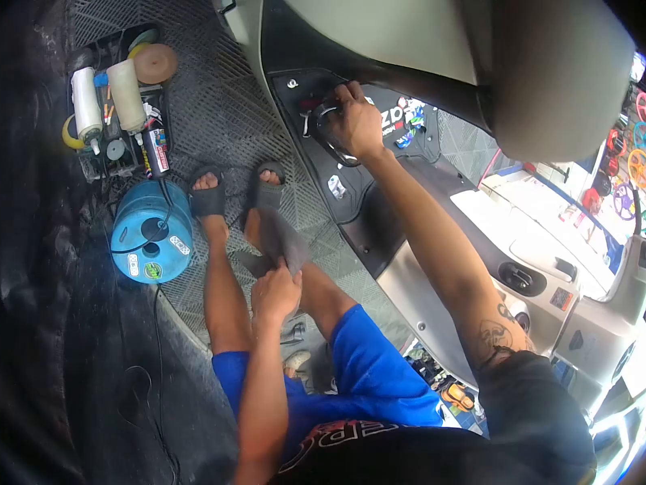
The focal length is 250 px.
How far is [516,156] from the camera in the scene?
0.218 m

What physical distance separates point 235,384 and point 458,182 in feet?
2.386

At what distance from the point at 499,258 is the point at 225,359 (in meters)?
0.575

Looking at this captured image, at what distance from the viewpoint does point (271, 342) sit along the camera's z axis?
35.6cm

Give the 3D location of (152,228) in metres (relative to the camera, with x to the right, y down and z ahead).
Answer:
(-0.401, -0.036, 0.485)

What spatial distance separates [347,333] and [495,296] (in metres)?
0.282

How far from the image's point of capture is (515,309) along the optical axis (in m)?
0.337

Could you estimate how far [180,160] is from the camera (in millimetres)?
611

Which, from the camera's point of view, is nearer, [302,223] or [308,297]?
[308,297]

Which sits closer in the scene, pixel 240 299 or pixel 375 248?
pixel 240 299

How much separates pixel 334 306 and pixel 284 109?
38.1cm

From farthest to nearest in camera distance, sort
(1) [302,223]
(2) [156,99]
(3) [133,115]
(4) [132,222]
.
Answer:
(1) [302,223] → (4) [132,222] → (2) [156,99] → (3) [133,115]

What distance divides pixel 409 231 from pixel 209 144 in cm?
59.9

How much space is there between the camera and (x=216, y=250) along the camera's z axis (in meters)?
0.620

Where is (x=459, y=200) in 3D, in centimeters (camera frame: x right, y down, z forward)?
(33.8, -10.6, 54.3)

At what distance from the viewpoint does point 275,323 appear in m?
0.372

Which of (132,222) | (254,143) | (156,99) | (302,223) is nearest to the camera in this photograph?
(156,99)

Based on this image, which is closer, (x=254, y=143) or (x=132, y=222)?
(x=132, y=222)

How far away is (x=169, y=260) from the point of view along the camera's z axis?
0.562 metres

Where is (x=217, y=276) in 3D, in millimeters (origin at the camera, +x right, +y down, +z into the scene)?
(-248, 80, 542)

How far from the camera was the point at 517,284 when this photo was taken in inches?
15.57

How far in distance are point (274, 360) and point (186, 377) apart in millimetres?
543

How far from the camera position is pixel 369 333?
0.449m
